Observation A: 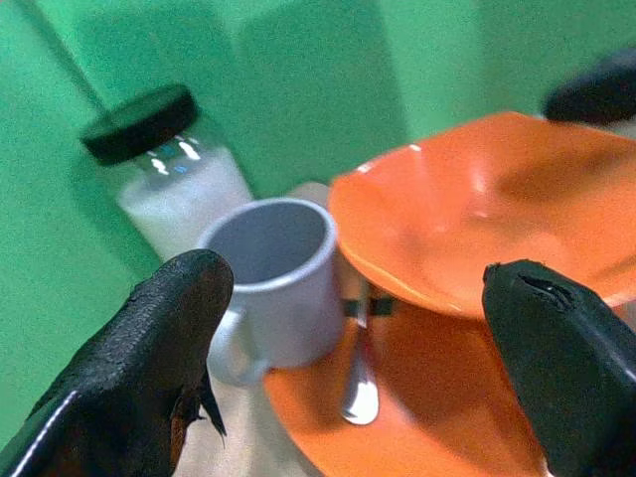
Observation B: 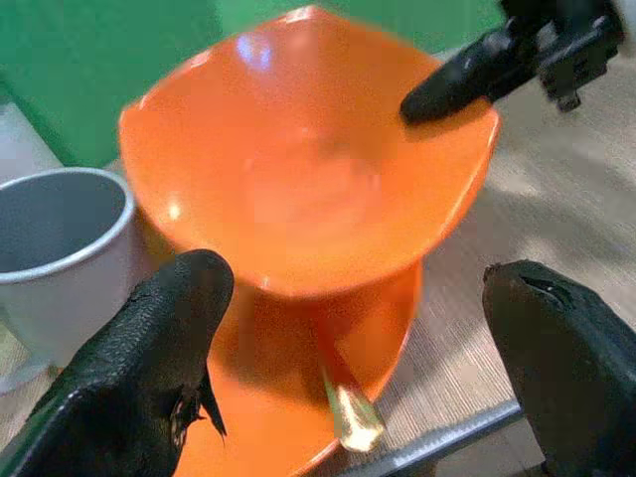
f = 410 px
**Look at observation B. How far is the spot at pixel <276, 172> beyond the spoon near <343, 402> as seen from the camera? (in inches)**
Estimated 2.9 in.

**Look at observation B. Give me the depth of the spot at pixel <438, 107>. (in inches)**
It's roughly 8.2 in from the lens.

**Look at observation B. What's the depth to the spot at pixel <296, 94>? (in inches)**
Depth: 10.0 in.

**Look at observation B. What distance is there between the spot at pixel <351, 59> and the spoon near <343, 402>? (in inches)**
I'd say 7.6 in.

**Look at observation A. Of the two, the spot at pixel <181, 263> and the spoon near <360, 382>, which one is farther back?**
My answer is the spoon near <360, 382>.

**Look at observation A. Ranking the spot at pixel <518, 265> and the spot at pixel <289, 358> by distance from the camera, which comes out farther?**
The spot at pixel <289, 358> is further.

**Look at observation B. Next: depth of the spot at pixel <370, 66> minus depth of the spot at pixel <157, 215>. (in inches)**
2.5 in behind.

